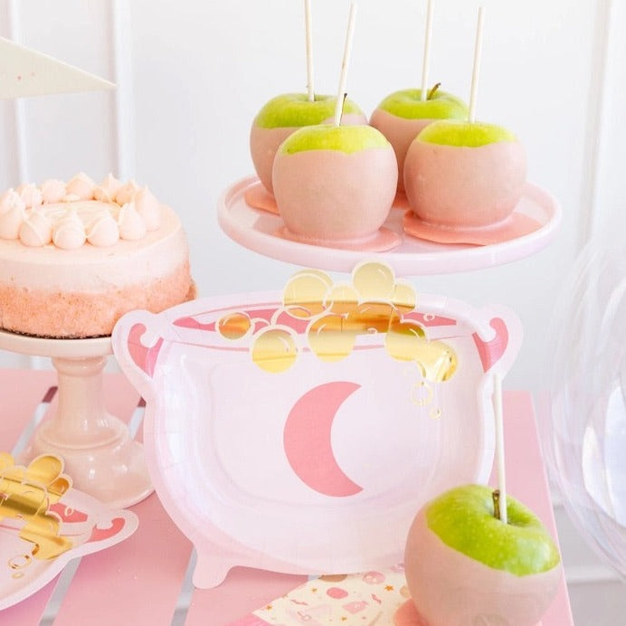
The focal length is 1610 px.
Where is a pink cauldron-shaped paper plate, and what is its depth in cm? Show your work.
Position in the image: (312, 422)
Endpoints: (146, 444), (489, 397)
Apparent size = sqrt((489 - 146)^2 + (444 - 397)^2) = 346 px
True size ≈ 21.3 cm
Distance from the camera = focal length * true size / apparent size = 1610 * 21.3 / 346 = 99.1 cm
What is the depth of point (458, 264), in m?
0.905
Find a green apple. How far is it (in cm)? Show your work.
Position in the image: (491, 532)
Endpoints: (430, 503), (559, 561)
Apparent size = sqrt((559 - 430)^2 + (561 - 503)^2) = 141 px
True size ≈ 7.5 cm
Distance from the camera = focal length * true size / apparent size = 1610 * 7.5 / 141 = 85.6 cm
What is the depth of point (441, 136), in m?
0.935
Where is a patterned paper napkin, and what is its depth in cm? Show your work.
Position in the image: (337, 602)
Endpoints: (231, 625), (406, 589)
Apparent size = sqrt((406 - 231)^2 + (625 - 589)^2) = 179 px
True size ≈ 10.5 cm
Distance from the camera = focal length * true size / apparent size = 1610 * 10.5 / 179 = 94.4 cm
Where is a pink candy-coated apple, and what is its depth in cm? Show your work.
Position in the image: (335, 183)
Endpoints: (280, 214), (393, 149)
Apparent size = sqrt((393 - 280)^2 + (214 - 149)^2) = 130 px
True size ≈ 7.4 cm
Distance from the camera = focal length * true size / apparent size = 1610 * 7.4 / 130 = 91.6 cm
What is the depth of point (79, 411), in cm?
106.1
